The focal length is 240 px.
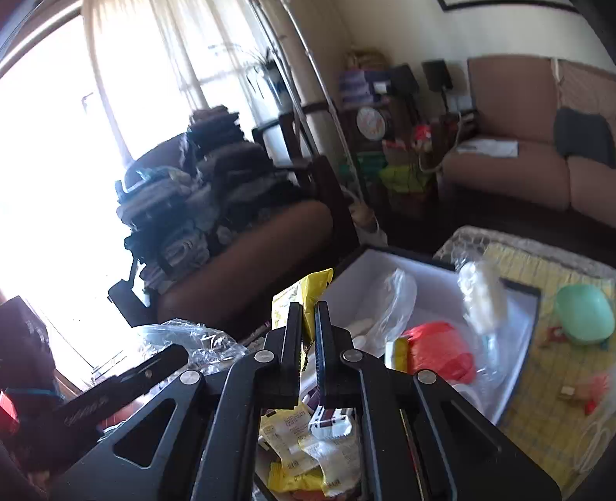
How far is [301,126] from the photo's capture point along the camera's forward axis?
41.18 inches

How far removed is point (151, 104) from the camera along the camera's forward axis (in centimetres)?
96.8

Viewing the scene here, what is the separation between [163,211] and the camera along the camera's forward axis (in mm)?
687

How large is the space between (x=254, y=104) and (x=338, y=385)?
58.78 inches

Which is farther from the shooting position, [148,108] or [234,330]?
[148,108]

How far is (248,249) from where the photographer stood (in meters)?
0.754

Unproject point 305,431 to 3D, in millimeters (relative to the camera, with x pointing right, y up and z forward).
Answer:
(-2, -175, 184)

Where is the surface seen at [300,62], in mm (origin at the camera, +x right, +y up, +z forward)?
(-51, 1298, 1289)

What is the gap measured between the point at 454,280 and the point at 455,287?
0.035ft

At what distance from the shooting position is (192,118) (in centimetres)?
80.2

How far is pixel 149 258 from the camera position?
0.684m

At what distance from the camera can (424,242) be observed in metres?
1.137

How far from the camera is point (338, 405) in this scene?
6.4 centimetres

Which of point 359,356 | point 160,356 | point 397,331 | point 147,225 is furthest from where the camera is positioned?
point 147,225

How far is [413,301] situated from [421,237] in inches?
40.10

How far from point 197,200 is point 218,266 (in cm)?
29.8

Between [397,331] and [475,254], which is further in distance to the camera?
[475,254]

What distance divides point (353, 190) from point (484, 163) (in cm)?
76.6

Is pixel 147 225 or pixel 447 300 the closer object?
pixel 447 300

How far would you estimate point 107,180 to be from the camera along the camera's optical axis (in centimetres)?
95.1

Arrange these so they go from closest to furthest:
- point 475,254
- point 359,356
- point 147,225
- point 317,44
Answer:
point 359,356, point 475,254, point 147,225, point 317,44

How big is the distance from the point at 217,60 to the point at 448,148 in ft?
4.579

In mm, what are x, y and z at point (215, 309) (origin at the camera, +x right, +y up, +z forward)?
(-284, -183, 688)
